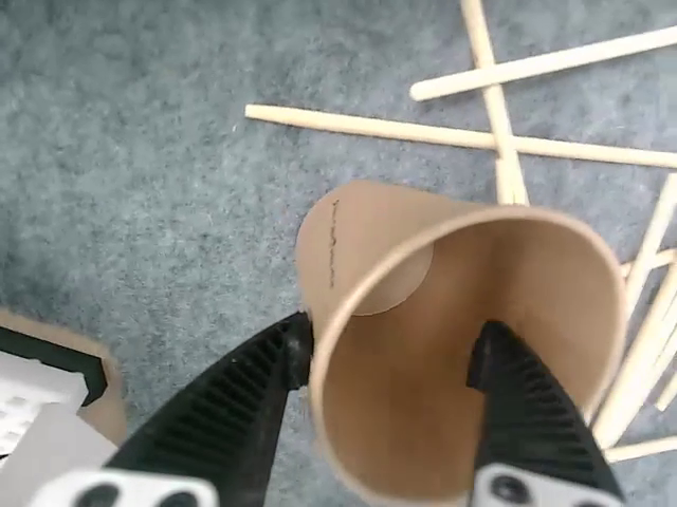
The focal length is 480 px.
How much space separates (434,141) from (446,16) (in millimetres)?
40

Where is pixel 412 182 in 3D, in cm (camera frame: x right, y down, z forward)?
(2.3, -2.7, 17.6)

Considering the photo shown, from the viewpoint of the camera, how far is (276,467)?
21.3cm

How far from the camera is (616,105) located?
176mm

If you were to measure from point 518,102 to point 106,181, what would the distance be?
14.5 centimetres

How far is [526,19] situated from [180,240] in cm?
14.1

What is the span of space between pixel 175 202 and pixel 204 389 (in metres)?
0.087

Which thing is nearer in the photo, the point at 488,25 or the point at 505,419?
the point at 505,419

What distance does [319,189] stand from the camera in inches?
6.77

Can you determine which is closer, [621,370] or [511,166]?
[511,166]

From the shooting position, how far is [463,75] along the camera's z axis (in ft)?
0.493

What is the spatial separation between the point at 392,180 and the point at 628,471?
0.209 metres

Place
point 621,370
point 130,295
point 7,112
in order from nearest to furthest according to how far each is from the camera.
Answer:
point 7,112 < point 130,295 < point 621,370

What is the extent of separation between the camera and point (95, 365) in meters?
0.183

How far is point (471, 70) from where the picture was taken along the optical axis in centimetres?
16.3

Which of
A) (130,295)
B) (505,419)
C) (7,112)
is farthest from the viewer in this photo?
(130,295)

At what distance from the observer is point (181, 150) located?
160mm

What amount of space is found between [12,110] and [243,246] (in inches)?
3.27

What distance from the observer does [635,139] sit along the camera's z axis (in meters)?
0.182

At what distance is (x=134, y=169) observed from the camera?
0.525 feet

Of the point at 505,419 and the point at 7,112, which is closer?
the point at 505,419

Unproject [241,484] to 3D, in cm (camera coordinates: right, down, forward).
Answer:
(-1.8, 3.9, 8.1)

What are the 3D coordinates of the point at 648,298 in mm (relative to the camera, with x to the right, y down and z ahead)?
(132, 19, 211)
